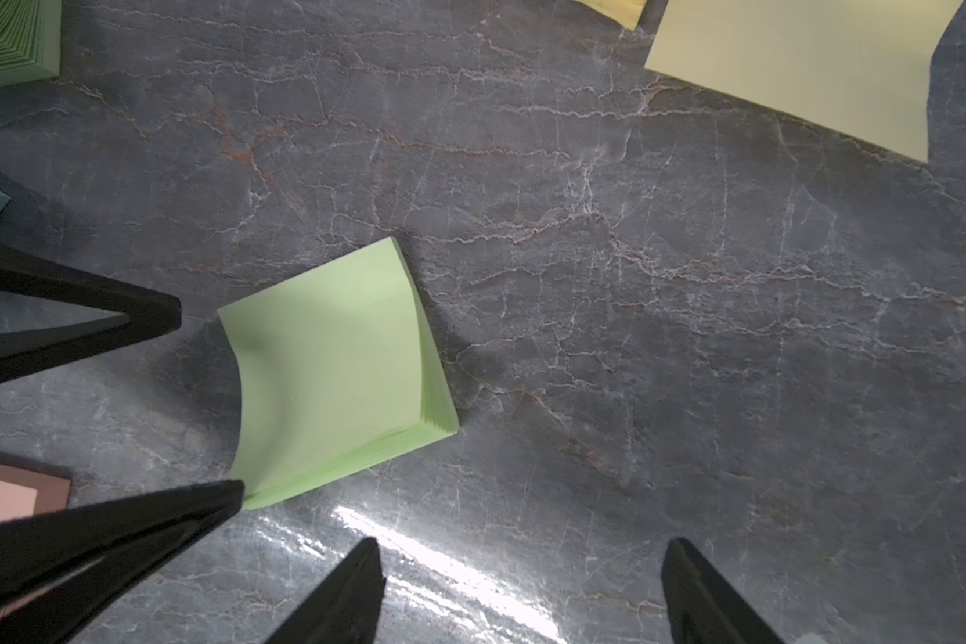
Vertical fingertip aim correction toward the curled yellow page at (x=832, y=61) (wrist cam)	up
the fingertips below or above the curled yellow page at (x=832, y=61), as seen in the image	below
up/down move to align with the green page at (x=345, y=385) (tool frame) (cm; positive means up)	+0.7
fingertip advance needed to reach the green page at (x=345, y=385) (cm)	6.2
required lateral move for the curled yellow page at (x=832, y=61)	right
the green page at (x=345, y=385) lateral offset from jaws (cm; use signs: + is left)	+6.7
